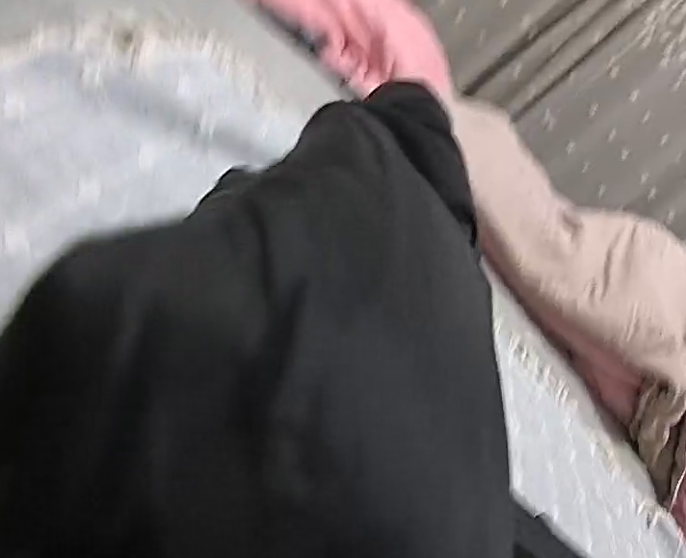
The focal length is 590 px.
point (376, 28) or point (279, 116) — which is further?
point (376, 28)

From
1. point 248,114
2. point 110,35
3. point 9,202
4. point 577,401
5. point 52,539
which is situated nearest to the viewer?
point 52,539

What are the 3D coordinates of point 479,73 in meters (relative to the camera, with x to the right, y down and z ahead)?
(0.534, -0.803, 2.182)

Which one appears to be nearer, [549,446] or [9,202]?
[9,202]

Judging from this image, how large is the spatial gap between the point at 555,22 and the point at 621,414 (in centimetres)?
165.8

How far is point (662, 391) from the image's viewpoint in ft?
3.217

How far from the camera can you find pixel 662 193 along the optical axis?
2.331 metres

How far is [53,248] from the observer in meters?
0.241

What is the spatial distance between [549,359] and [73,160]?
2.582 ft

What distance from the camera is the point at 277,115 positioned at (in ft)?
1.921

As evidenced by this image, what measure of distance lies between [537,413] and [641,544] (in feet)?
0.988

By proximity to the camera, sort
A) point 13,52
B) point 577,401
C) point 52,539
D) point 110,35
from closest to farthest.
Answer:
1. point 52,539
2. point 13,52
3. point 110,35
4. point 577,401

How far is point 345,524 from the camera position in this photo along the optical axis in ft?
0.175

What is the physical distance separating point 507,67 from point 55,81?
2144 mm

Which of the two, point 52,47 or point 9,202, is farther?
point 52,47

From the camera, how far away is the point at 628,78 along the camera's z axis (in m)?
2.147

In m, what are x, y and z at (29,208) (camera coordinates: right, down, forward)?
(-0.143, -0.033, 0.242)

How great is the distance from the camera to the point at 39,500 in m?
0.049

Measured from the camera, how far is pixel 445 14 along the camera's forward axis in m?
2.090

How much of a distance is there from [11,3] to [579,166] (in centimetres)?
234.7

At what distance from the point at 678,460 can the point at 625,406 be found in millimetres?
166

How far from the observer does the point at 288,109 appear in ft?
2.060

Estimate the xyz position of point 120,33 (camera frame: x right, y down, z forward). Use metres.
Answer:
(-0.176, -0.197, 0.421)
